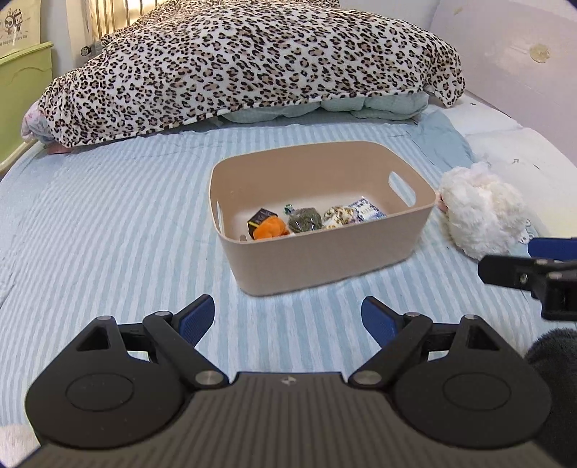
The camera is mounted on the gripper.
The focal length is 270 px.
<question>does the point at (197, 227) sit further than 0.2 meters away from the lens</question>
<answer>yes</answer>
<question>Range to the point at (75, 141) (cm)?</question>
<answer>roughly 61.7 centimeters</answer>
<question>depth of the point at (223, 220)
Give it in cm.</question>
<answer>roughly 38.6 centimeters</answer>
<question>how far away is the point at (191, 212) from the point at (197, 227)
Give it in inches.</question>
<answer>roughly 1.7 inches</answer>
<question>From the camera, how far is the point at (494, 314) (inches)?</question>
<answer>roughly 12.4 inches</answer>
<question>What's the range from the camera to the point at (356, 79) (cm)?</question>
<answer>roughly 65.7 centimeters</answer>
